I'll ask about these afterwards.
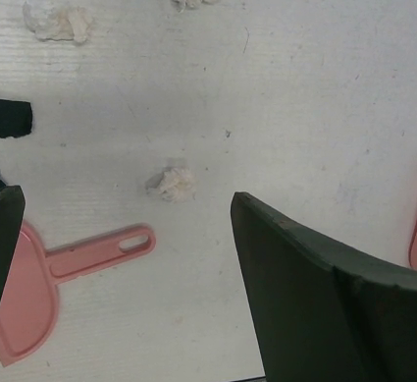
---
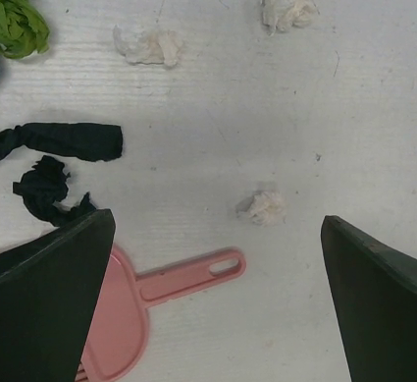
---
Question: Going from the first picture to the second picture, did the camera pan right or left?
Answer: Left.

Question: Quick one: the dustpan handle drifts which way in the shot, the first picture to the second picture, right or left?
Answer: Right.

